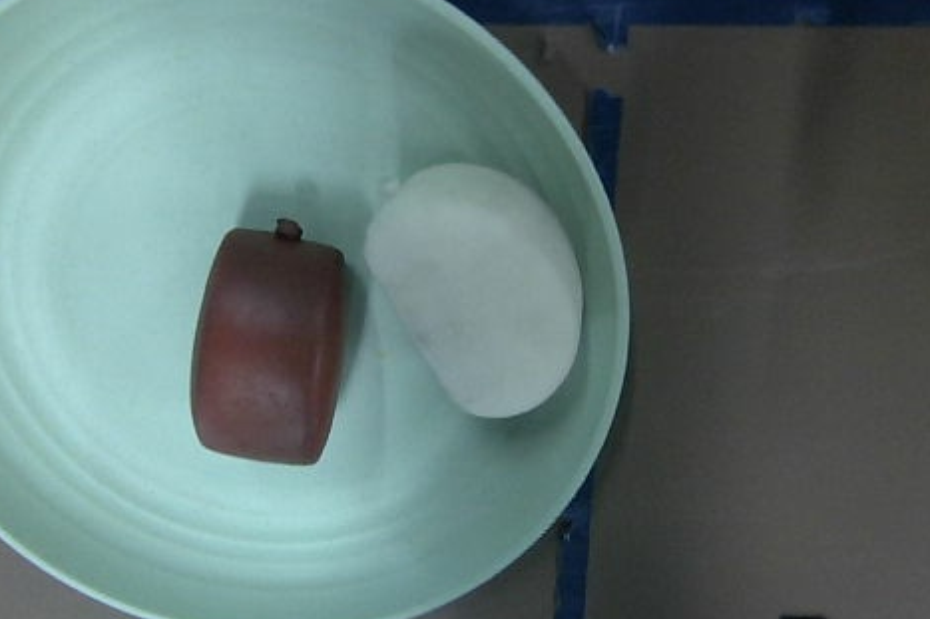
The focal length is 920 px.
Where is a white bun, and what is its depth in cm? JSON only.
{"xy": [480, 291], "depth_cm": 22.0}
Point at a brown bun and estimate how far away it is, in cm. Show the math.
Pixel: (269, 345)
Edge pixels: (254, 458), (286, 219)
Apparent span = sqrt((286 - 254)^2 + (458 - 219)^2) = 241 px
Actual span: about 6.2 cm
Distance = focal length * actual span / apparent span = 920 * 6.2 / 241 = 23.7 cm
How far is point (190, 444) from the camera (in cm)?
27.7
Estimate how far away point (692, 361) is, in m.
0.272
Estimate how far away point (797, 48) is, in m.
0.237
